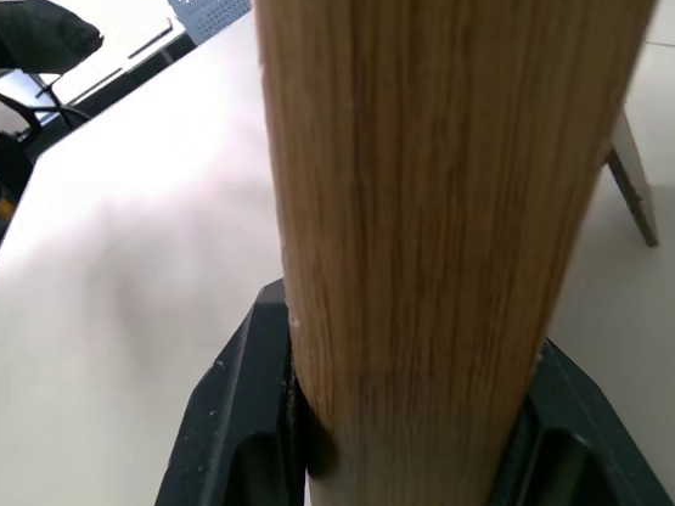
1. Are the camera and the point at (184, 319) more than 450 millimetres apart? Write 1 for yes and 0 for no.
0
2. Answer this for the image: the point at (446, 350) closer to the camera than the point at (207, 285)? Write 1 for yes and 0 for no.
1
3. Distance of the point at (285, 249) from the lens in mm? Tell me briefly.
Close to 53 millimetres.
